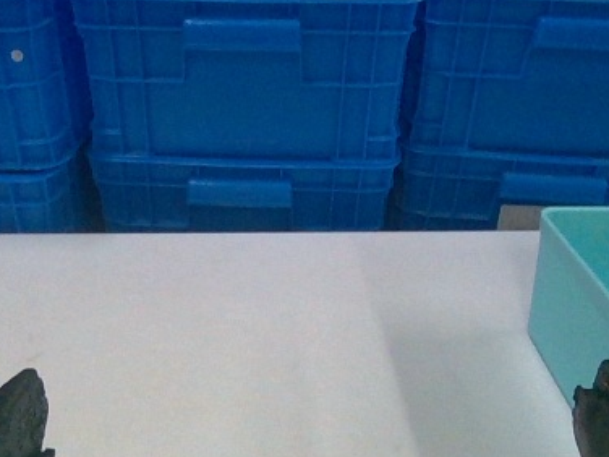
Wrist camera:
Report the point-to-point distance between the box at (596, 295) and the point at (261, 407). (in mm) 216mm
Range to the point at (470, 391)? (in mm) 449mm
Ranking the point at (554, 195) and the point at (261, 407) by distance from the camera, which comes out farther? the point at (554, 195)
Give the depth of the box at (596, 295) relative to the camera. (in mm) 392mm
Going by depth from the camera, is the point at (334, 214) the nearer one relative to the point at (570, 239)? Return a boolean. false
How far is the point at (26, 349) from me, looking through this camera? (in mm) 468mm
